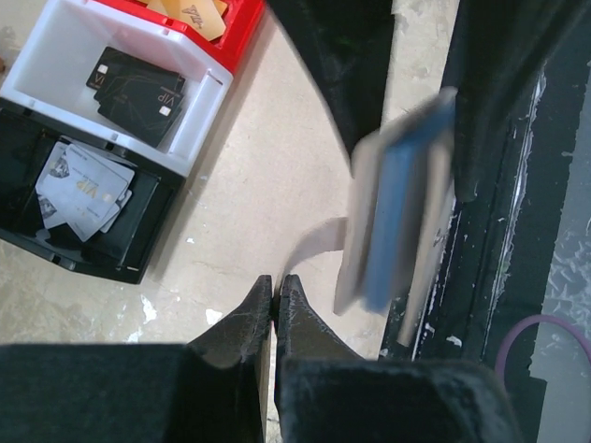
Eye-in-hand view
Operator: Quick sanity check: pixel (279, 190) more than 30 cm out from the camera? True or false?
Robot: True
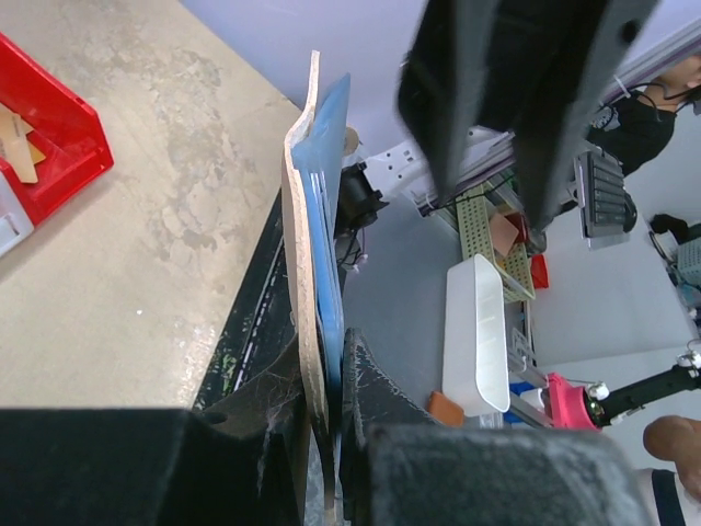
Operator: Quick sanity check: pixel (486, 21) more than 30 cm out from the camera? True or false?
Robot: False
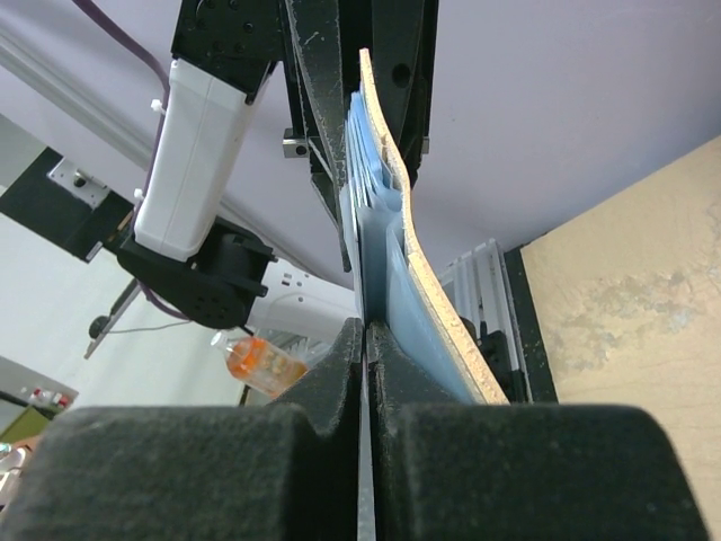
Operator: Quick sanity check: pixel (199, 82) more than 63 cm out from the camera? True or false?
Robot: False
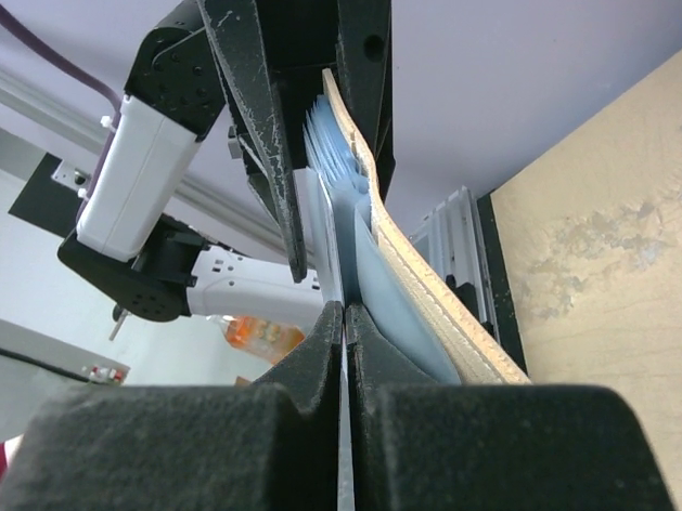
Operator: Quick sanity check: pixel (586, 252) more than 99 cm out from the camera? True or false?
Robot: False
